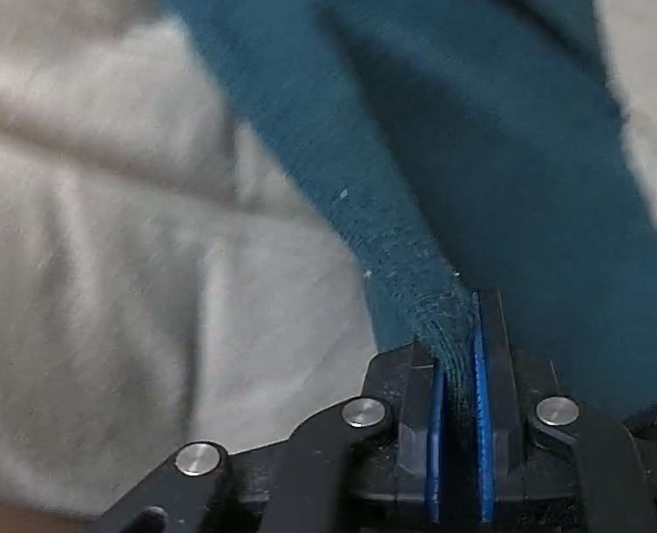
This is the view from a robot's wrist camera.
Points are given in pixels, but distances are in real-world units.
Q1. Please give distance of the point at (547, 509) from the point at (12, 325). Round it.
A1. 15 cm

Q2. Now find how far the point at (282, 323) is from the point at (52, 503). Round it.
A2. 11 cm

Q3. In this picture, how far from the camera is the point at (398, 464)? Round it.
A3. 8 cm

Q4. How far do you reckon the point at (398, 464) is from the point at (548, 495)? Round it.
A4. 2 cm

